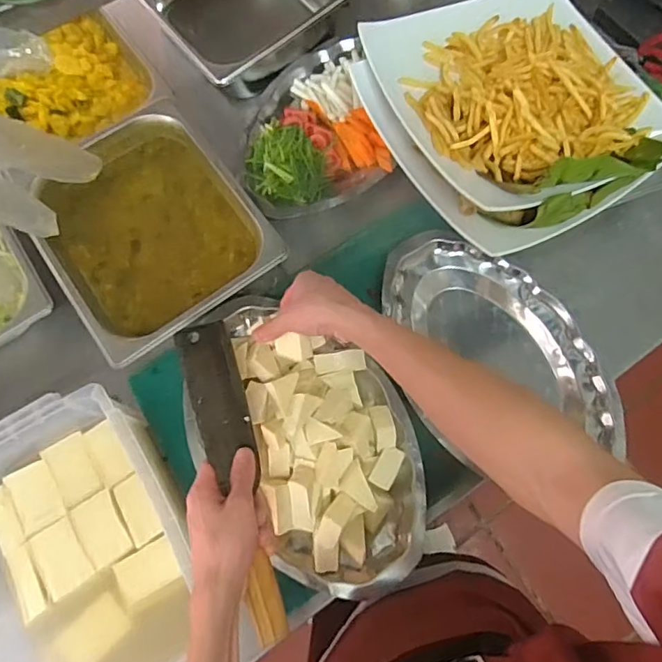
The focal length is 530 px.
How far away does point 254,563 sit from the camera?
0.530 m

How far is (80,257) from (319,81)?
0.467m

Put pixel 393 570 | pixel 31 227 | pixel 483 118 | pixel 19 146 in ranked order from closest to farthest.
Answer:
1. pixel 19 146
2. pixel 31 227
3. pixel 393 570
4. pixel 483 118

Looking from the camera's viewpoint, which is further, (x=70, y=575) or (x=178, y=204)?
(x=178, y=204)

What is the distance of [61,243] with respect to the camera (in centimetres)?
84.0

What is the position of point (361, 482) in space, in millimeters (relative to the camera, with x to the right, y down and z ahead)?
(39, 174, 630)

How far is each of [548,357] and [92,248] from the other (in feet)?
2.241

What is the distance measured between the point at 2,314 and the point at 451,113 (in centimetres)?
71.4

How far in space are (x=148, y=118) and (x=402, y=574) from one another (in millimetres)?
731

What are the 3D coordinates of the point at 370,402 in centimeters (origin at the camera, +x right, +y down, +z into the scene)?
(5.4, 9.2, 70.3)

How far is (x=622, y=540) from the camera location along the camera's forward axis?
310 millimetres

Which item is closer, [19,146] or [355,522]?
[19,146]

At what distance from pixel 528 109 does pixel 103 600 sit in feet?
2.648

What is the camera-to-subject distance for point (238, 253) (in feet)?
2.650

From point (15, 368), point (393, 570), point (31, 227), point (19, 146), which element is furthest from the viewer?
point (15, 368)

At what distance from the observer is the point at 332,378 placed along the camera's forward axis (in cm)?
68.2

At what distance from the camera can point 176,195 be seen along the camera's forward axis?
2.765ft

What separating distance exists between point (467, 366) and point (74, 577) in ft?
1.746

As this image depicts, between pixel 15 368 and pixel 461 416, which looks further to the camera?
pixel 15 368

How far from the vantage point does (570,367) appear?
0.692m

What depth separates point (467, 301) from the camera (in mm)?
757

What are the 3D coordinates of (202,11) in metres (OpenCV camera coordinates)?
(-0.251, -0.638, 1.053)

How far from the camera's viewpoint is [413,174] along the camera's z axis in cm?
71.9
